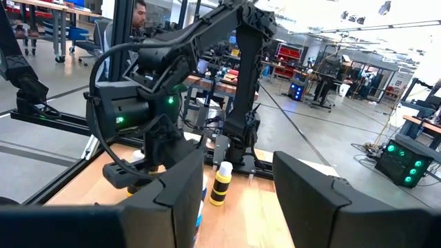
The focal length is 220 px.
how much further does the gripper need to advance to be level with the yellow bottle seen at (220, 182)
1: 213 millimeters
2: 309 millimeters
2
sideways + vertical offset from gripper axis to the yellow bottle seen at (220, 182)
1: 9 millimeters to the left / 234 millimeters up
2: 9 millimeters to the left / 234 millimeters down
2
